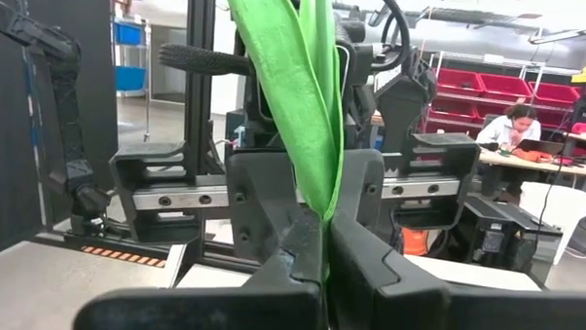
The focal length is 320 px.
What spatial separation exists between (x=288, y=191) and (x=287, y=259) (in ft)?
0.25

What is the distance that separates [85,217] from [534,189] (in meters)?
2.86

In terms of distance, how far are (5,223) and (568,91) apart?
534.1cm

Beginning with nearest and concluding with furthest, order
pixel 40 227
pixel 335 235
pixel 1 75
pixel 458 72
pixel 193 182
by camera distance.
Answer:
pixel 335 235
pixel 193 182
pixel 1 75
pixel 40 227
pixel 458 72

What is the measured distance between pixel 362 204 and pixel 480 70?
4483 millimetres

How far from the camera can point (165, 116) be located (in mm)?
4661

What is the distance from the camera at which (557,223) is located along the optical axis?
229.6cm

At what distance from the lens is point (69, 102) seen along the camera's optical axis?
1.894 feet

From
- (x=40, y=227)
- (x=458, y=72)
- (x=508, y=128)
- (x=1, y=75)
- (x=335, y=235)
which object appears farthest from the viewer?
(x=458, y=72)

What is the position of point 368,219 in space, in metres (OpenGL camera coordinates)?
(0.038, -0.027, -0.158)

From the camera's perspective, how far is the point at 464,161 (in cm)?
17.4

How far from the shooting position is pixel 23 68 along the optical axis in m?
1.92

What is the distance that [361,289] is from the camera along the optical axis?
0.07 meters

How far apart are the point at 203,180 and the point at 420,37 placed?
14.966ft

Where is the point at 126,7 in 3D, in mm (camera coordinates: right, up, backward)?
(-2016, 1905, -3804)

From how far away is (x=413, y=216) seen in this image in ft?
0.62

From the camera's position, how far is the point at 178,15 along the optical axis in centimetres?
406.1

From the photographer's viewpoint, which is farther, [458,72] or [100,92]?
[458,72]

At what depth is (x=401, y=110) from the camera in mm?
497

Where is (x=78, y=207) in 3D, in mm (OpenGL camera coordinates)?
(-430, -86, -629)

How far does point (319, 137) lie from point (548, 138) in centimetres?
436.4

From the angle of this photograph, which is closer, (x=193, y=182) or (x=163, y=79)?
(x=193, y=182)

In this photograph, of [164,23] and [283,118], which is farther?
[164,23]
